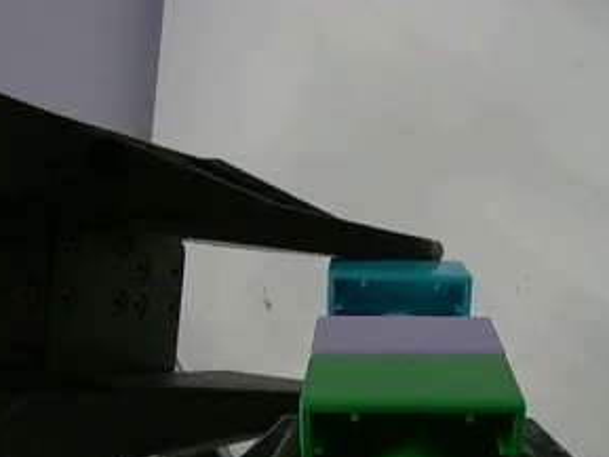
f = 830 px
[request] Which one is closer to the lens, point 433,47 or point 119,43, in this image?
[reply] point 433,47
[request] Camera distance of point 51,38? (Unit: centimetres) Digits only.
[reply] 75.3
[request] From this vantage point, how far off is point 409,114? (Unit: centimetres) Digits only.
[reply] 39.6
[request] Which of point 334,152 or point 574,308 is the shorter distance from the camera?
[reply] point 574,308
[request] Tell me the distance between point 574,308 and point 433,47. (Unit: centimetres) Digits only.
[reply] 14.3
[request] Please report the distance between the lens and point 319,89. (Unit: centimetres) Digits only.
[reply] 48.1
